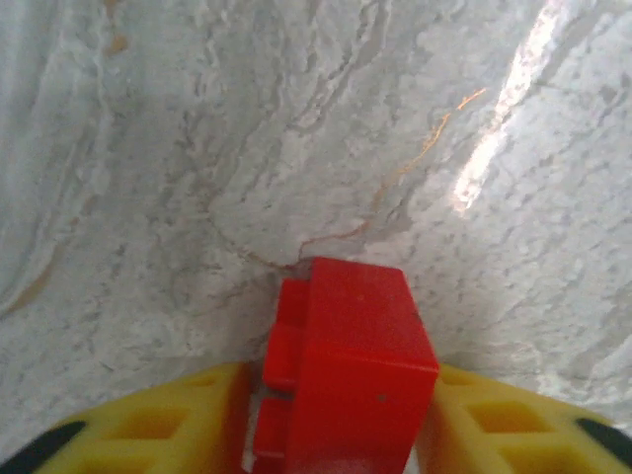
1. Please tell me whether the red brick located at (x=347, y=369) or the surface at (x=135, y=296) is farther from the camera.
the surface at (x=135, y=296)
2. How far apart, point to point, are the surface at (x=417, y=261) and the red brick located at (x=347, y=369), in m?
~0.033 metres
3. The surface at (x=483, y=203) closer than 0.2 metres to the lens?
yes
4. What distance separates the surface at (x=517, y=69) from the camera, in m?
~0.068 metres
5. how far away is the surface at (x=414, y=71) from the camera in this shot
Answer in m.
~0.068 metres
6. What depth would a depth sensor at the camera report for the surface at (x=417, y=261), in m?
~0.081 metres
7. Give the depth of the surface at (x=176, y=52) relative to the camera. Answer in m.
~0.068 metres
